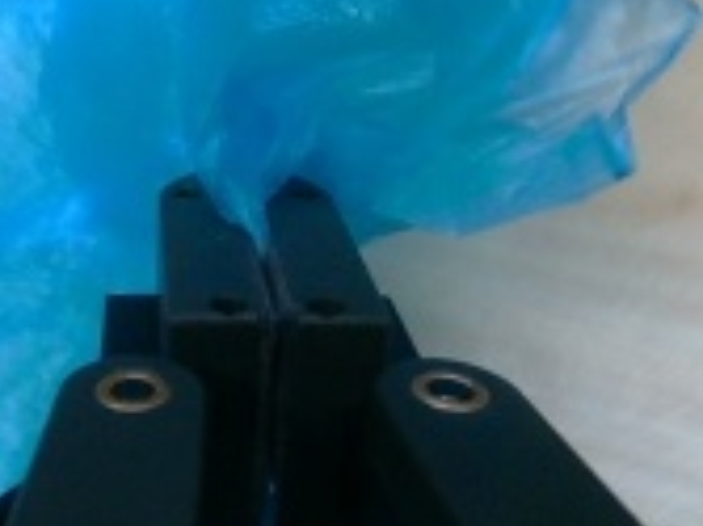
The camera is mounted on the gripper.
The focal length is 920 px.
> nearer the camera? the spot at (233, 77) or the bag seen at (98, 82)
If something is missing from the image, reply "null".
the spot at (233, 77)
